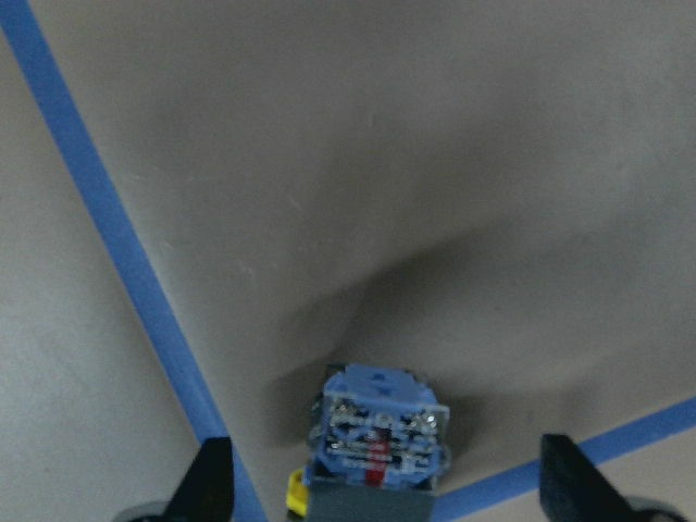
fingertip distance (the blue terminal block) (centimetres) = 3.2
